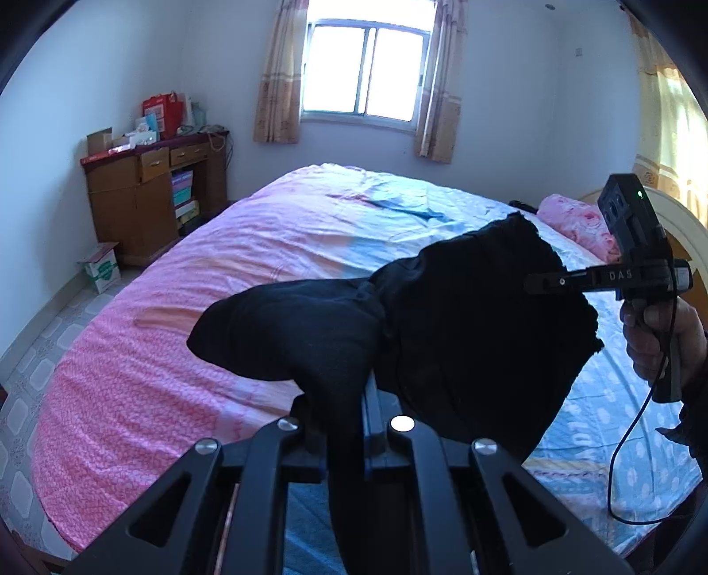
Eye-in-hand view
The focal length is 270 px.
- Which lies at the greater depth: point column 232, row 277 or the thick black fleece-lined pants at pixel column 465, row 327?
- point column 232, row 277
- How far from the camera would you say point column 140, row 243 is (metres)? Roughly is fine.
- 1.25 m
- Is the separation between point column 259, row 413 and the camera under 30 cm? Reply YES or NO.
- YES
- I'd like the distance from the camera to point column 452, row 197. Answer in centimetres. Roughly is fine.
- 111 cm
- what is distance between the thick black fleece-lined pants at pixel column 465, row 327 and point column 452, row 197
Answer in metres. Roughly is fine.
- 1.12 m
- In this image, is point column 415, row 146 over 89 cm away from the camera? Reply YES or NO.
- YES
